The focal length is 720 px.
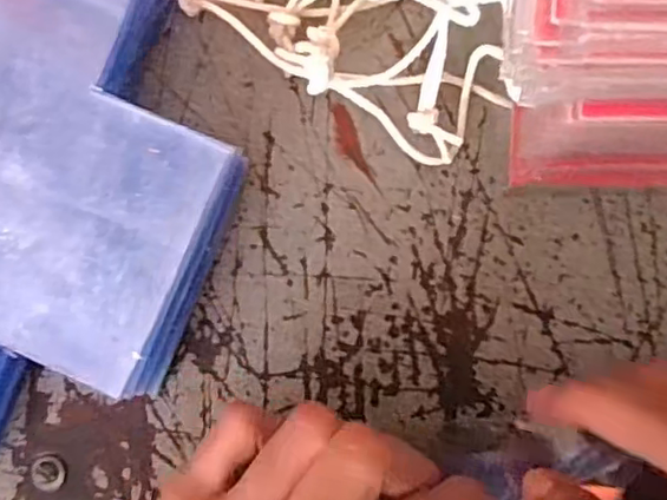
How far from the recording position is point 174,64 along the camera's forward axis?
241 millimetres

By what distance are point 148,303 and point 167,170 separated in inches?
1.55

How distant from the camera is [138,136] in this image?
0.21 meters

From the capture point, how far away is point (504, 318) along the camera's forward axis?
23.0 centimetres

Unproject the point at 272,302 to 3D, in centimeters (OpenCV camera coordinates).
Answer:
(-2.1, 1.7, 23.3)

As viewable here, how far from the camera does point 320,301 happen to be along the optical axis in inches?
9.16

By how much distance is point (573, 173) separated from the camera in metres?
0.23

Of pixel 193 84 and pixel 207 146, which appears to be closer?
pixel 207 146

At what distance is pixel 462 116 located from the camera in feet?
0.77

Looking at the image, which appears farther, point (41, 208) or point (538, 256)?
point (538, 256)

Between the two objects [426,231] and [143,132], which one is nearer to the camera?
[143,132]

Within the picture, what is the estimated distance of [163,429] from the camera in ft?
0.76

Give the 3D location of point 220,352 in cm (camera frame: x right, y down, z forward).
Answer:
(-3.8, 3.4, 23.2)

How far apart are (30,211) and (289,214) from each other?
0.266 ft

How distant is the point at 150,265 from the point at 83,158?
3.8cm

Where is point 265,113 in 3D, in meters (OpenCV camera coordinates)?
(-0.024, -0.044, 0.239)

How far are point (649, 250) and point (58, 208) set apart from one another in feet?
0.59

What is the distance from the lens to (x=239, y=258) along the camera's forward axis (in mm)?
235

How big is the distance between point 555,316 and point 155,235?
4.90 inches

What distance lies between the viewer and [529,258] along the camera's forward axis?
231 millimetres
